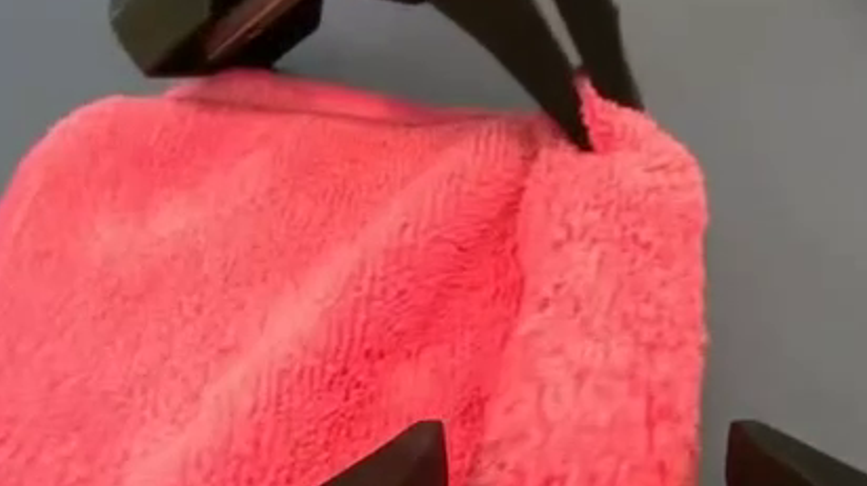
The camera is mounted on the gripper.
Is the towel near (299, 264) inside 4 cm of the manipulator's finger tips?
no
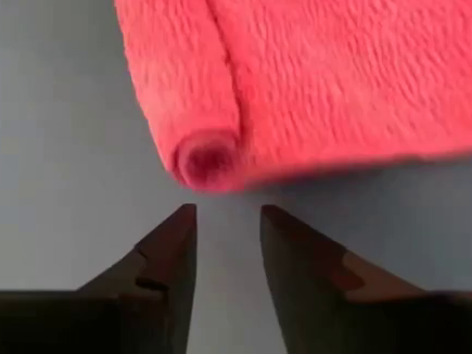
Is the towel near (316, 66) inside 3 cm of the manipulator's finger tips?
no
